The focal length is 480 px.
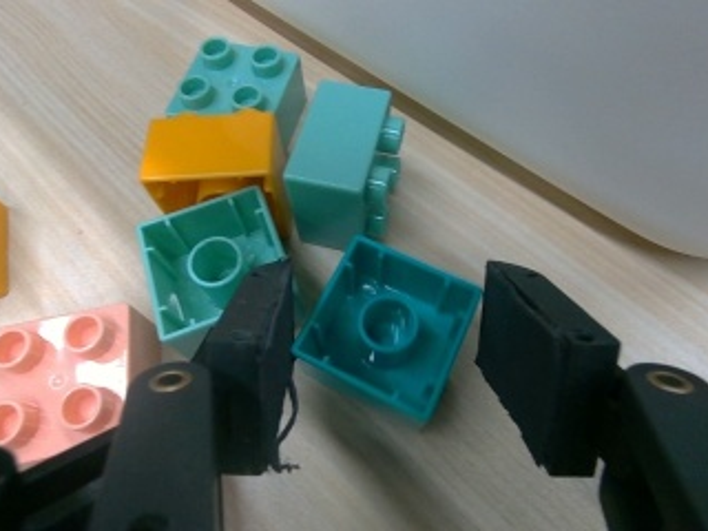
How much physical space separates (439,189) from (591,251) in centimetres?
4.6

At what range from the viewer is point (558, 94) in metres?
0.107

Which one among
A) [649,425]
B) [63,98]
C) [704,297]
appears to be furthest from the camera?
[63,98]

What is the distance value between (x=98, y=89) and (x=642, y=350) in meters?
0.188

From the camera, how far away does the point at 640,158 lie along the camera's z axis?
0.346 feet

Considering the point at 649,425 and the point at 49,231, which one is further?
the point at 49,231

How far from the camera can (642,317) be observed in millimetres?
126

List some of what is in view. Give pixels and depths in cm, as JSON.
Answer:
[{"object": "pink brick", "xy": [60, 377], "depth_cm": 10.4}, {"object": "dark teal brick", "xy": [388, 332], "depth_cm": 10.1}]

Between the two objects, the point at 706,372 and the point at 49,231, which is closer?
the point at 706,372

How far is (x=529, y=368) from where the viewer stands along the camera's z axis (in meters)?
0.079

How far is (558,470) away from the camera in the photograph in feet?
0.244

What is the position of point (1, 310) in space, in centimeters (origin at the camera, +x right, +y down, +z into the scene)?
(-9.8, 1.3, 13.1)

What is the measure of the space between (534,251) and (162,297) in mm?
97

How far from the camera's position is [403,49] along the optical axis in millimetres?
131

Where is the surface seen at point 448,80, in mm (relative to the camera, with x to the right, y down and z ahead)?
(25, -49, 128)

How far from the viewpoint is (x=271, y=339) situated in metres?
0.074

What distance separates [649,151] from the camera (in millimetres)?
103

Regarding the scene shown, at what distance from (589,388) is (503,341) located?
0.064ft
